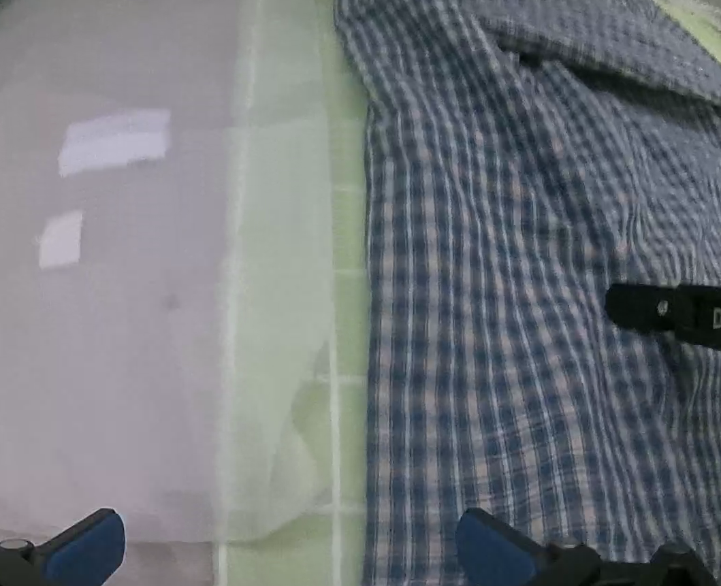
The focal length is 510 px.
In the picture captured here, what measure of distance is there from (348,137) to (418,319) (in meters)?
0.106

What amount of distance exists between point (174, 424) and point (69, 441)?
42 mm

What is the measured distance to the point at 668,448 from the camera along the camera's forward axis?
0.185 metres

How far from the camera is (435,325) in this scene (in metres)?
0.201

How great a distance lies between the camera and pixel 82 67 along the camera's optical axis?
0.280 metres

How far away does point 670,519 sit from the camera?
0.173 metres

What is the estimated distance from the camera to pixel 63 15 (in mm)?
326

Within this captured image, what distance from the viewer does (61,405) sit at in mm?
167

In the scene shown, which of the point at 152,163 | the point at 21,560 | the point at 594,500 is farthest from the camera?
the point at 152,163

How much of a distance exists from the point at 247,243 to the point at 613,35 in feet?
1.136

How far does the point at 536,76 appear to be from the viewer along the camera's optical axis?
30.8 cm

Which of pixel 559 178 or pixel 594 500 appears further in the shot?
pixel 559 178

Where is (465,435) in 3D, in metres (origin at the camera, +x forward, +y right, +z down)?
(0.180, 0.039, 0.051)

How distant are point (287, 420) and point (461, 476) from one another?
6.6 cm

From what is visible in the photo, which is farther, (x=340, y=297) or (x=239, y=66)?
(x=239, y=66)

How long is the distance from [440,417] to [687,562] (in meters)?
0.114

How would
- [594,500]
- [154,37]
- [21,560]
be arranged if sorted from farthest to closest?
[154,37]
[594,500]
[21,560]

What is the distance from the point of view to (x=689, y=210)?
0.916ft

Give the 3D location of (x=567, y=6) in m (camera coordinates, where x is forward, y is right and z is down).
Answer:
(0.354, 0.177, -0.244)

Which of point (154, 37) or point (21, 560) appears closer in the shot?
point (21, 560)

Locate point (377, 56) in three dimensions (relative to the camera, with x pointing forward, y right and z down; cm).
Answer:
(28.1, 1.4, -14.1)

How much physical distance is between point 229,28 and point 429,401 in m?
0.276

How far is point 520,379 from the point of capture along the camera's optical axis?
194 millimetres
